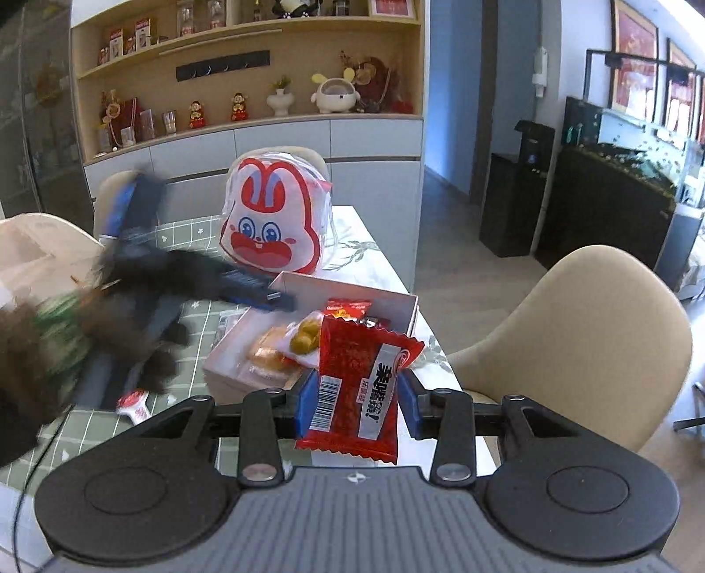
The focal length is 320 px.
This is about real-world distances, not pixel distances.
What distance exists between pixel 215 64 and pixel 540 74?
80.91 inches

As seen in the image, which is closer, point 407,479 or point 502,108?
point 407,479

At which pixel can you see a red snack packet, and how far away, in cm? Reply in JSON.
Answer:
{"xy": [356, 388], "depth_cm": 13.0}

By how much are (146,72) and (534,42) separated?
8.352 feet

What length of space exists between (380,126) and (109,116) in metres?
1.439

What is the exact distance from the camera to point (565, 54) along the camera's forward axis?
141.5 cm

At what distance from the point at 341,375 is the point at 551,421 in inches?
3.27

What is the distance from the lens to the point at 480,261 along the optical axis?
2210 millimetres

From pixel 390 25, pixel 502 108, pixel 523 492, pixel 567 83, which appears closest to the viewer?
pixel 523 492

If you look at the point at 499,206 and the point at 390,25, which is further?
the point at 499,206

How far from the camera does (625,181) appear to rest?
1.269 meters

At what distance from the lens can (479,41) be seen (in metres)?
2.132

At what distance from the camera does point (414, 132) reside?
1.389 meters

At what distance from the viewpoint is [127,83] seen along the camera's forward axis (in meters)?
1.146

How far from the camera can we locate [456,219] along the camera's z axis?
2.773 metres

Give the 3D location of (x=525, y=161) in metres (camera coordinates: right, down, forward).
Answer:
(1.177, -0.924, 1.934)

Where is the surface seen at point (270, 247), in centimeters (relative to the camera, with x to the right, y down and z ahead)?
(-13.9, -7.5, 51.6)

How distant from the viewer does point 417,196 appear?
1.580m
